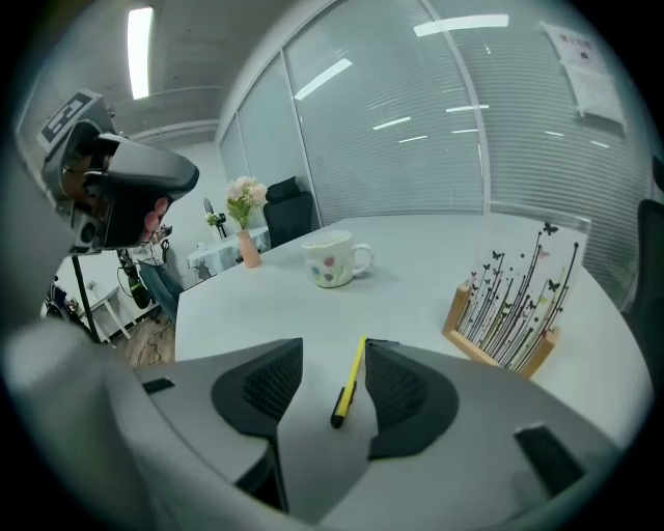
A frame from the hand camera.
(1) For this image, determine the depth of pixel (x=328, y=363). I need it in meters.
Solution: Depth: 0.158 m.
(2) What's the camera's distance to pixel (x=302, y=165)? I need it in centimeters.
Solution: Roughly 113.5 cm.
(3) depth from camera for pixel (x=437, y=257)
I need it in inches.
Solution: That's 12.2 in.
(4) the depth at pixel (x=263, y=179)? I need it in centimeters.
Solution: Estimated at 161.2 cm.
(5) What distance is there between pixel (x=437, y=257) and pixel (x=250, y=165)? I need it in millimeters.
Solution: Straight line: 2235 mm.
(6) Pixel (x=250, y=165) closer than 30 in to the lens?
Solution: No
